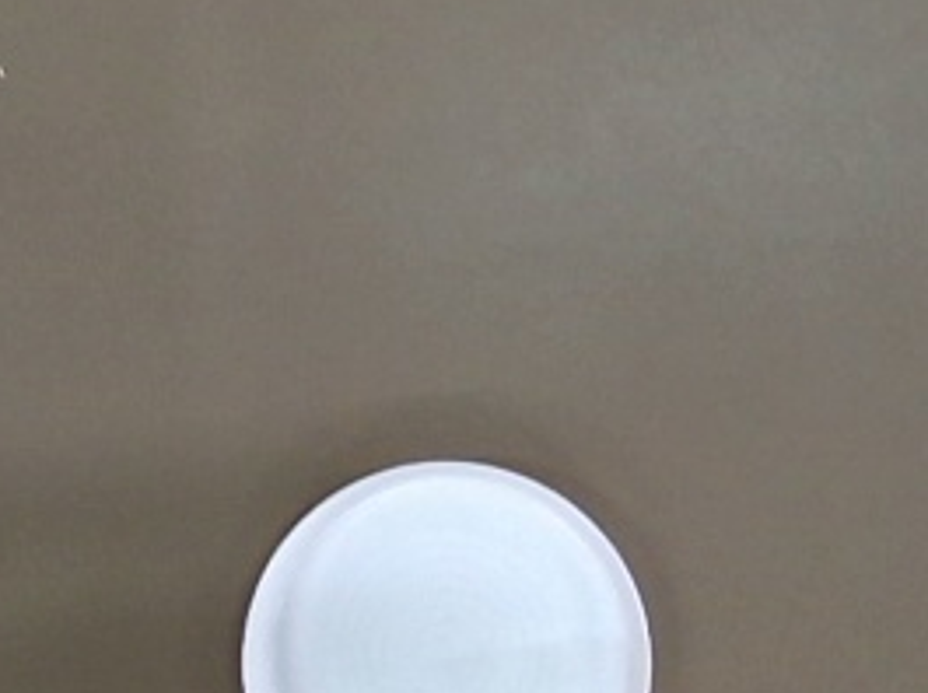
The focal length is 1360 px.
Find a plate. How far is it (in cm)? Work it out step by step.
Pixel: (446, 614)
Opposite edges: (243, 665), (649, 665)
Apparent size = 649 − 243 = 406 px
Physical size ≈ 18.4 cm
Distance from the camera = focal length × physical size / apparent size = 1360 × 18.4 / 406 = 61.6 cm
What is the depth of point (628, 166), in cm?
62.4
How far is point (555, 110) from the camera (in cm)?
62.4
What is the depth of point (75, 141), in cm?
62.7
